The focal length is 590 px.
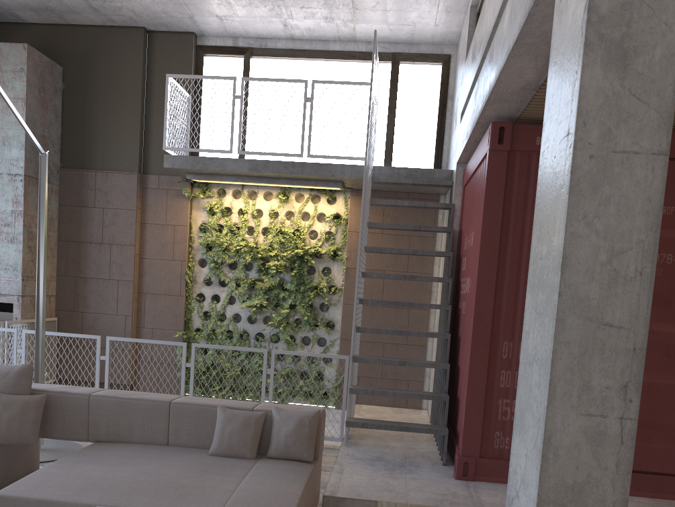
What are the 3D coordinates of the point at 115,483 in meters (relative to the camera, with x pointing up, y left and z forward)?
(-1.36, 1.33, 3.35)

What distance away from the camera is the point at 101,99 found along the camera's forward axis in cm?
871

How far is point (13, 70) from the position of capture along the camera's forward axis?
798 cm

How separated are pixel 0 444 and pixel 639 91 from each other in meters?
4.49

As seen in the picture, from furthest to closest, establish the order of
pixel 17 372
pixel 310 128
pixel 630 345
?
pixel 310 128
pixel 17 372
pixel 630 345

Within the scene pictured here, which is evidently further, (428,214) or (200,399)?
(428,214)

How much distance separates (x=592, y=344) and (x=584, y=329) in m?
0.06

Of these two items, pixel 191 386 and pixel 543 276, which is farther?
pixel 191 386

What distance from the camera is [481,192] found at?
18.3ft

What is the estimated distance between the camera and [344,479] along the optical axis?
4771 mm

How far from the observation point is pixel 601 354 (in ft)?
7.03

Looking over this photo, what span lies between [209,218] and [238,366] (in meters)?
2.18

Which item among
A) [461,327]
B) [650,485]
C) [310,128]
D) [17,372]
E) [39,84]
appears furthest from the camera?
[39,84]

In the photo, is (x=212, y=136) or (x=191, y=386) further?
(x=212, y=136)

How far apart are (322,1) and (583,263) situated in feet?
20.7

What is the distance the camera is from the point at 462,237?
675 cm

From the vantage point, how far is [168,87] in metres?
7.84

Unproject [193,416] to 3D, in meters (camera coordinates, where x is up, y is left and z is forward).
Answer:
(-1.19, 1.06, 4.19)

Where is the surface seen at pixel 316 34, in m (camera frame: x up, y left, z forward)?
(2.94, 0.29, 8.55)

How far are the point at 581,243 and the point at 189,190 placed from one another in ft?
23.2

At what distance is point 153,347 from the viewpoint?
853 cm

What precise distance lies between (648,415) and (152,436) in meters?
4.08

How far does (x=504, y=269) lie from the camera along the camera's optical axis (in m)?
5.12
